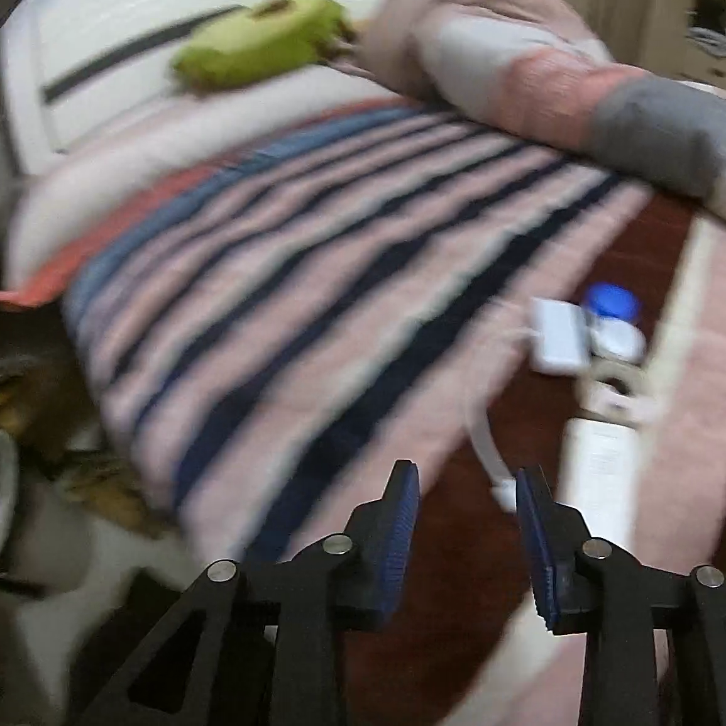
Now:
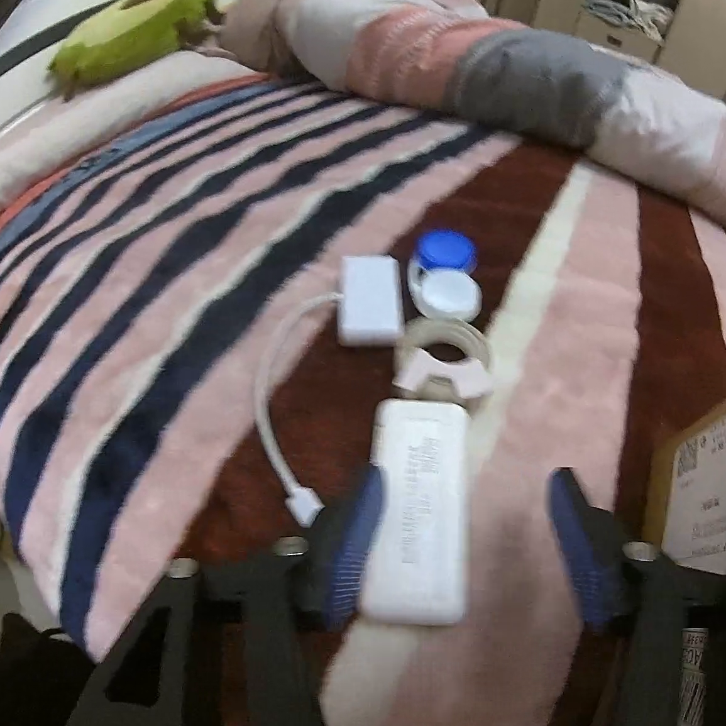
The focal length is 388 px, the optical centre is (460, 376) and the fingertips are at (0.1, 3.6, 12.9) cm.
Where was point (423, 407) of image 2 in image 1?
[605, 426]
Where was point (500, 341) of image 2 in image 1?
[653, 381]
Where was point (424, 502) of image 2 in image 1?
[605, 496]
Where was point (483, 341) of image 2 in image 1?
[644, 381]
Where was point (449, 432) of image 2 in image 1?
[623, 446]
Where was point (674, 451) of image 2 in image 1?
out of view
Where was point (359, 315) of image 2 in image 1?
[554, 351]
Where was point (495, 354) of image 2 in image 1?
[651, 391]
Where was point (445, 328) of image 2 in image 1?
[618, 368]
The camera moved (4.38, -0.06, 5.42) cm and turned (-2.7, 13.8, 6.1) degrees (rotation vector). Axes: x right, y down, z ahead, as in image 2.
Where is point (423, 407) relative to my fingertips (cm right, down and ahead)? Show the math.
Match in image 1: (605, 426)
Lens distortion: too large to triangulate
Estimated depth ≈ 15.0 cm
Right of the camera = (x − centre x) × depth ÷ focal length = (423 − 460) × 15.0 ÷ 388 = -1.4 cm
Down from the camera = (y − centre y) × depth ÷ focal length = (407 − 376) × 15.0 ÷ 388 = 1.2 cm
From the fingertips = (right, down, depth) − fingertips = (-1.4, 1.2, 15.0) − (0.1, 3.6, 12.9) = (-1.5, -2.4, 2.1) cm
Is that point where the fingertips would close? no
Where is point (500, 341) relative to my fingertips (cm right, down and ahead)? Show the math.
Match in image 1: (653, 381)
Lens distortion: too large to triangulate
Estimated depth ≈ 19.1 cm
Right of the camera = (x − centre x) × depth ÷ focal length = (500 − 460) × 19.1 ÷ 388 = 2.0 cm
Down from the camera = (y − centre y) × depth ÷ focal length = (341 − 376) × 19.1 ÷ 388 = -1.7 cm
From the fingertips = (right, down, depth) − fingertips = (2.0, -1.7, 19.1) − (0.1, 3.6, 12.9) = (1.9, -5.3, 6.2) cm
Is that point where the fingertips would close? no
